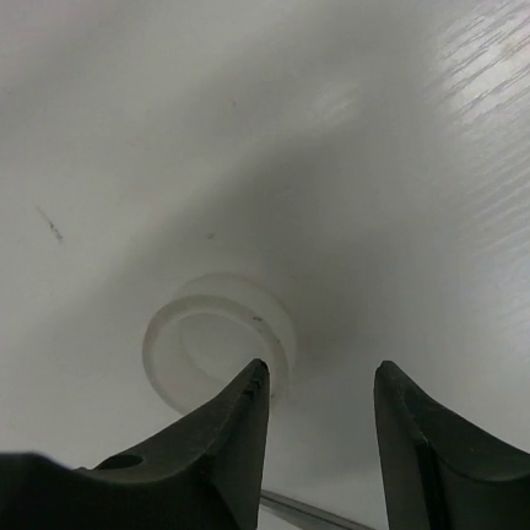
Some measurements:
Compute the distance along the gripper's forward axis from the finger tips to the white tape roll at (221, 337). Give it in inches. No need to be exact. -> approx. 1 inch
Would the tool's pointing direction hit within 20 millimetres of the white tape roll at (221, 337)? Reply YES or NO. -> NO
